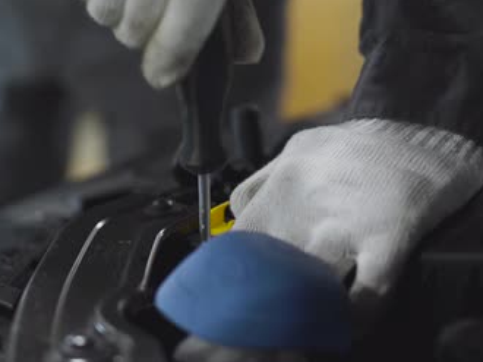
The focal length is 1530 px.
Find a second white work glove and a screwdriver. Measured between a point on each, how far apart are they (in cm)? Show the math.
Second white work glove: pixel (360, 197), depth ≈ 83.4 cm
Screwdriver: pixel (207, 117), depth ≈ 78.6 cm
Offset across the image ≈ 9.3 cm
Depth offset = 83.4 - 78.6 = 4.8 cm
Total distance = √(offset across the image² + depth offset²) = √(9.3² + 4.8²) = 10.5 cm
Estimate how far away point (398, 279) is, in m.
0.805
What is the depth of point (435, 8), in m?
0.919
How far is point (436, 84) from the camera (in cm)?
89.4
